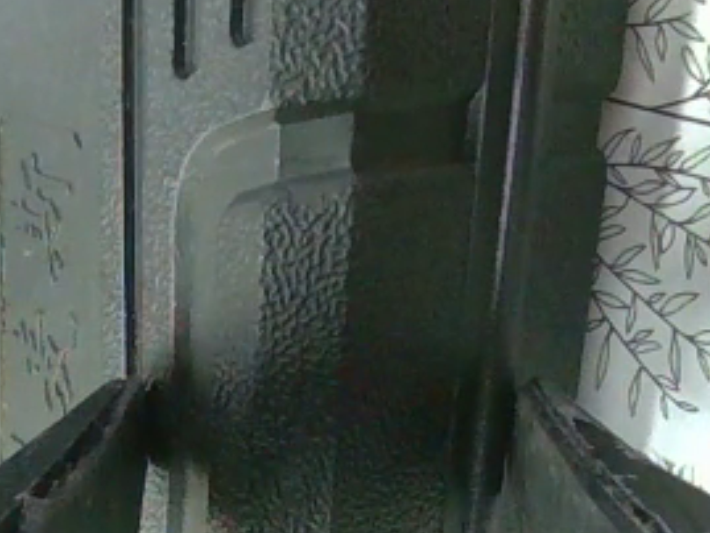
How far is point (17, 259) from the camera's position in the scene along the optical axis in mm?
174

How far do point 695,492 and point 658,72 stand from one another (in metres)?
0.074

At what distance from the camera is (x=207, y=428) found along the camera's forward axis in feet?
0.432

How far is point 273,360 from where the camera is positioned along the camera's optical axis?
0.398 ft

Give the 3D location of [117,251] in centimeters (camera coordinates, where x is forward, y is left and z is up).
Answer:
(14.7, 3.4, 0.2)

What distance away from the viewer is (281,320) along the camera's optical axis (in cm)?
12.0

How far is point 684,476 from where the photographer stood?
0.155 meters

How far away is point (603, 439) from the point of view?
0.116 m

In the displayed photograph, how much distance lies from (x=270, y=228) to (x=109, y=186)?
0.039 metres

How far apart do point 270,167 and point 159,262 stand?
2.6cm

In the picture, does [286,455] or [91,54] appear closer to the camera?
[286,455]

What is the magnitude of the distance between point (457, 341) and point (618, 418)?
45 mm

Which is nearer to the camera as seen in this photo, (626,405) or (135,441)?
(135,441)

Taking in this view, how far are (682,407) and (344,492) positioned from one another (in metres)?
0.059

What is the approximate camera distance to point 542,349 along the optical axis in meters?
0.151

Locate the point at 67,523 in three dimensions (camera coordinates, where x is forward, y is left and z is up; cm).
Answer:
(9.9, 2.8, -2.5)

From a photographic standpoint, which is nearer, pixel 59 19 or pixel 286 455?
pixel 286 455

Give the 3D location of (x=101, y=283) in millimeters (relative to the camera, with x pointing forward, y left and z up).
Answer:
(153, 38, -3)

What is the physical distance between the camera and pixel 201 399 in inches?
5.19

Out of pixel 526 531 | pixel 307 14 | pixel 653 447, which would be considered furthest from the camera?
pixel 653 447

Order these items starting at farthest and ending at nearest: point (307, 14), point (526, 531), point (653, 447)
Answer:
point (653, 447) > point (526, 531) > point (307, 14)

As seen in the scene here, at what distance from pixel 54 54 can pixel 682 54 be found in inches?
3.64

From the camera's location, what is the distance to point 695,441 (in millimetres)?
153
